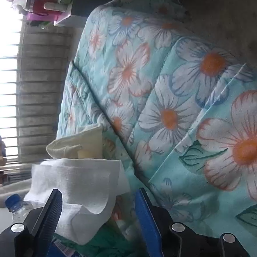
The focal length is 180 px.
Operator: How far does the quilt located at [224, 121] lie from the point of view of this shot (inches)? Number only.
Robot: 4.2
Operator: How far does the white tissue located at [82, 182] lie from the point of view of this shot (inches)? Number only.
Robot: 5.7
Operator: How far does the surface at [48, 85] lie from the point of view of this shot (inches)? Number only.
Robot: 79.3
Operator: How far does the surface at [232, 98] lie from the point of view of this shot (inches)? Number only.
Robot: 4.0
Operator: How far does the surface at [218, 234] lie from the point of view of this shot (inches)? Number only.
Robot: 4.0
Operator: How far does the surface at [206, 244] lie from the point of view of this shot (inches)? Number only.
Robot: 2.6
